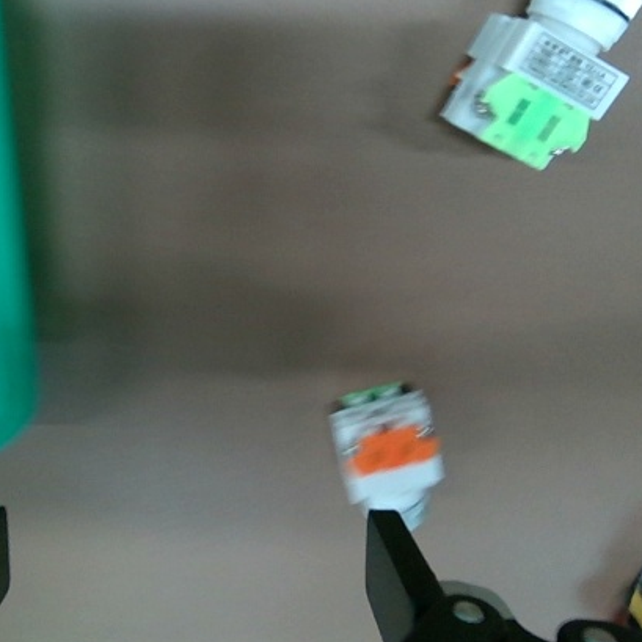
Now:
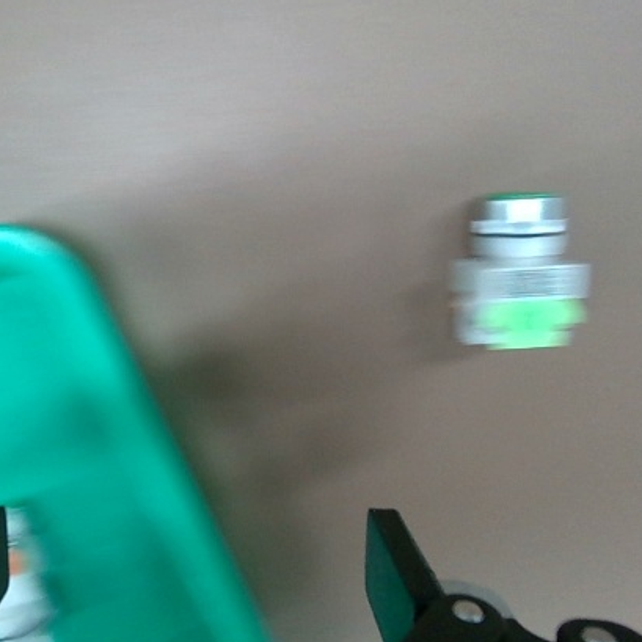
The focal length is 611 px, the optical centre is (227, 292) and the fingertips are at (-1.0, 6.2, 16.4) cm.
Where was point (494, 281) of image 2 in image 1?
[541, 49]
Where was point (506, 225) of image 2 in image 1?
out of view
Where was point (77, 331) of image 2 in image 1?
out of view
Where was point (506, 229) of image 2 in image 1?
out of view
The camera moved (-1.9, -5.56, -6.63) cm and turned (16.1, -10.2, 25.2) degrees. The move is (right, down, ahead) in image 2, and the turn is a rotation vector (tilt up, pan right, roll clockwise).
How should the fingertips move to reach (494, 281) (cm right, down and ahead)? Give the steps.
In image 1: (541, 49)
Lens distortion: small
With the camera's turn undone = (541, 49) rotated by (-16.1, 10.2, -25.2) degrees = (547, 85)
Parallax in y = 85 - 281 = -196 px
Pixels from centre = 85 - 292 = -207 px
Depth = (focal length * move down - pixels from centre * move ahead) / parallax = (611 * (-5.56) - (-207) * (-6.63)) / (-196) = (-3397.16 - 1372.41) / (-196) = -4769.57 / (-196) = 24.3 cm
Right of the camera = (x - centre x) * depth / focal length = (494 - 227) * 24.3 / 611 = 10.6 cm
Down from the camera = (y - centre y) * depth / focal length = (281 - 292) * 24.3 / 611 = -0.4 cm
From the fingertips = (right, down, depth) - fingertips = (10.6, -0.4, 24.3) - (-1.0, 6.2, 16.4) = (11.6, -6.6, 7.9) cm
Between the fingers? no
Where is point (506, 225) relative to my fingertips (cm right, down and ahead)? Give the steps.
In image 1: out of view, so can't triangulate
Depth by eye ~ 23.9 cm
Right of the camera = (x - centre x) * depth / focal length = (506 - 227) * 23.9 / 611 = 10.9 cm
Down from the camera = (y - centre y) * depth / focal length = (225 - 292) * 23.9 / 611 = -2.6 cm
From the fingertips = (right, down, depth) - fingertips = (10.9, -2.6, 23.9) - (-1.0, 6.2, 16.4) = (11.9, -8.8, 7.5) cm
Between the fingers? no
